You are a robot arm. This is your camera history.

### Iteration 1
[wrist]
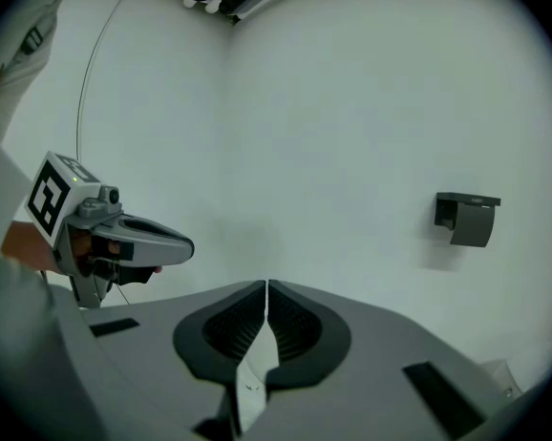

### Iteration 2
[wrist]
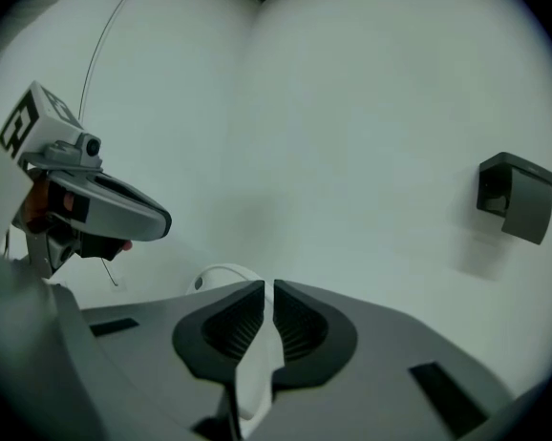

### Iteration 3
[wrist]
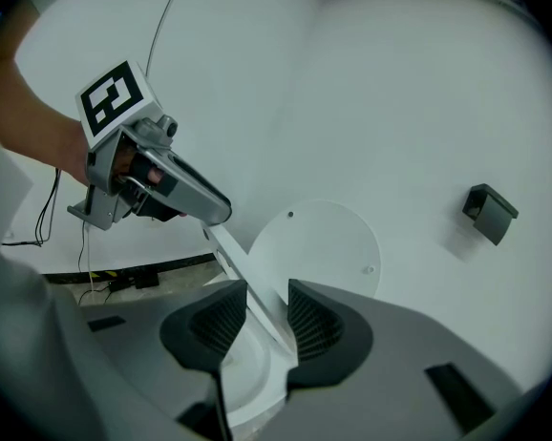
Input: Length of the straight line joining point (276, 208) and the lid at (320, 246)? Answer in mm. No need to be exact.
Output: 499 millimetres
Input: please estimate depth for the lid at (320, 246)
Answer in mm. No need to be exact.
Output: 379 millimetres
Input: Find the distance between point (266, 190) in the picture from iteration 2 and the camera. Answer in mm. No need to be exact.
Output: 557 millimetres
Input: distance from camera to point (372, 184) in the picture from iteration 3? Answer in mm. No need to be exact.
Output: 507 millimetres
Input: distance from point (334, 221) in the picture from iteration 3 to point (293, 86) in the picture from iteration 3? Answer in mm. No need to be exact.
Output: 863 millimetres
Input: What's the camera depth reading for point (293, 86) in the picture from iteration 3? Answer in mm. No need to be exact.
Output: 665 millimetres
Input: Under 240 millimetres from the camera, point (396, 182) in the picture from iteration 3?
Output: No
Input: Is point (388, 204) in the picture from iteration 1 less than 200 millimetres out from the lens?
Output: No
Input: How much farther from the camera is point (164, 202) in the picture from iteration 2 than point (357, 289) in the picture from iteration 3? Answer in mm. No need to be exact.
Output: 302 millimetres
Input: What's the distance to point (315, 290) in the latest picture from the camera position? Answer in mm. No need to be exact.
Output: 92 millimetres
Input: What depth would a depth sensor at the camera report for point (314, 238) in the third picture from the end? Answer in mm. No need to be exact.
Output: 565 millimetres
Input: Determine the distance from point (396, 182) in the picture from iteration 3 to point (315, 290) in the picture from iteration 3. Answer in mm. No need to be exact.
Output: 586 millimetres
